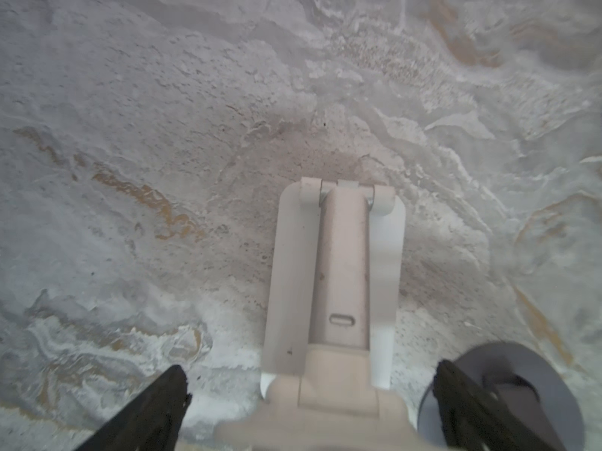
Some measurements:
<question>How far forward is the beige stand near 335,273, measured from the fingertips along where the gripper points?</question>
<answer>2.1 centimetres ahead.</answer>
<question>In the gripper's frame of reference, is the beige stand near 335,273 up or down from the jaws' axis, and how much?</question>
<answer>The gripper should go 3.0 centimetres up.</answer>
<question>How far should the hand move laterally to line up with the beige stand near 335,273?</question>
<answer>About 1.1 centimetres right.</answer>
